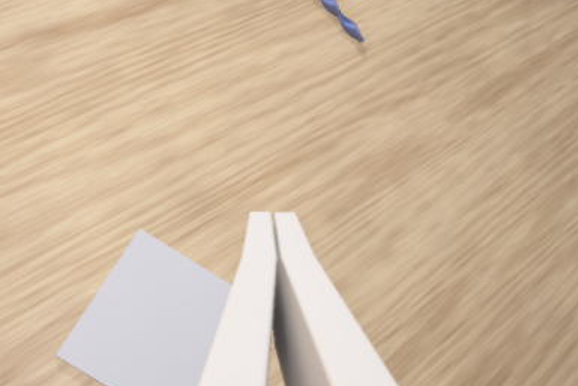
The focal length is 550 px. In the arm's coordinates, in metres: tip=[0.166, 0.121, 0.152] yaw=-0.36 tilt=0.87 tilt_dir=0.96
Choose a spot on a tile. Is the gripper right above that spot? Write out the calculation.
Tile: at (150, 328)
Where the gripper would land if lowered straight down: (170, 330)
Gap right in the picture ≈ -0.009 m
Gap up in the picture ≈ 0.000 m
Picture right, in the arm's axes = (cos(yaw), sin(yaw)) = (cos(-0.36), sin(-0.36)) = (0.936, -0.352)
Picture up, in the arm's axes = (-sin(yaw), cos(yaw)) = (0.352, 0.936)
Move = gap right * picture right + gap up * picture up = -0.009 * (0.936, -0.352) + 0.000 * (0.352, 0.936) = (-0.008, 0.003) m
Target = tip + move = (0.166, 0.121) + (-0.008, 0.003) = (0.158, 0.124) m
Length of the move = sqrt((-0.008)^2 + 0.003^2) = 0.009 m
Lined up (within 0.02 m)? 0.009 < 0.02, so yes
